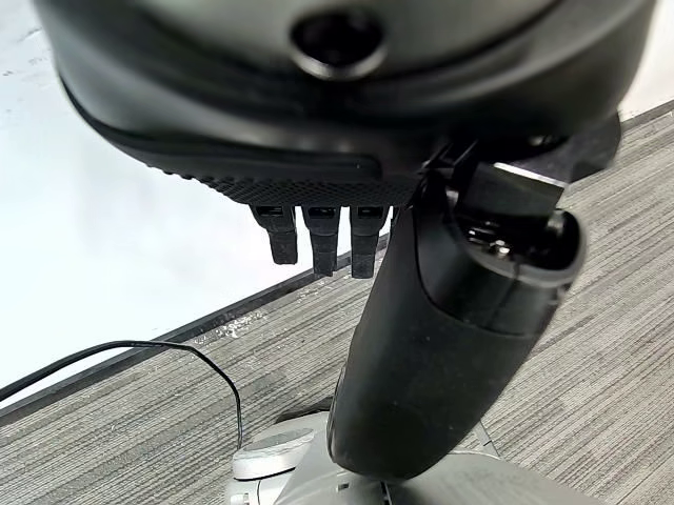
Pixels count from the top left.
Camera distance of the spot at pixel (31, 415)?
494 mm.
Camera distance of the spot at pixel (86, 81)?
47 mm.
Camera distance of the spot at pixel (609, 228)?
764 mm.
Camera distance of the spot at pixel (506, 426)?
596 mm.
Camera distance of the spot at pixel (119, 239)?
422 mm.
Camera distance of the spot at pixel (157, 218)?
423 mm.
